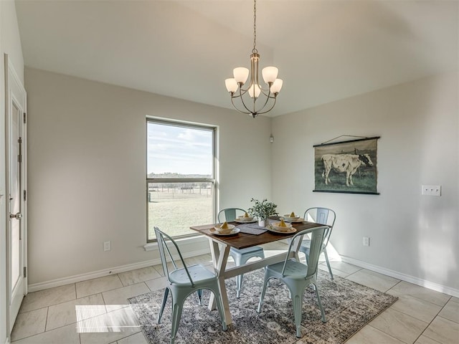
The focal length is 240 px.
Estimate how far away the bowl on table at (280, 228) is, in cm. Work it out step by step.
Edges: (271, 225), (292, 228)
Actual span ≈ 21.6 cm
Span in pixels = √((292 − 271)² + (228 − 225)²) = 21 px
Distance = focal length × actual span ÷ span in pixels = 240 × 21.6 ÷ 21 = 246.9 cm
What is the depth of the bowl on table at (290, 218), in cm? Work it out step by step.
Edges: (281, 217), (301, 220)
Actual span ≈ 24.5 cm
Span in pixels = √((301 − 281)² + (220 − 217)²) = 20 px
Distance = focal length × actual span ÷ span in pixels = 240 × 24.5 ÷ 20 = 294.0 cm
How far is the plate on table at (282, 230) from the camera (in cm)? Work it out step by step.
Edges: (266, 228), (296, 230)
Actual span ≈ 30.4 cm
Span in pixels = √((296 − 266)² + (230 − 228)²) = 30 px
Distance = focal length × actual span ÷ span in pixels = 240 × 30.4 ÷ 30 = 243.2 cm
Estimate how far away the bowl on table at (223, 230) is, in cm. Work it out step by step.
Edges: (214, 227), (235, 227)
Actual span ≈ 20.9 cm
Span in pixels = 235 − 214 = 21 px
Distance = focal length × actual span ÷ span in pixels = 240 × 20.9 ÷ 21 = 238.9 cm
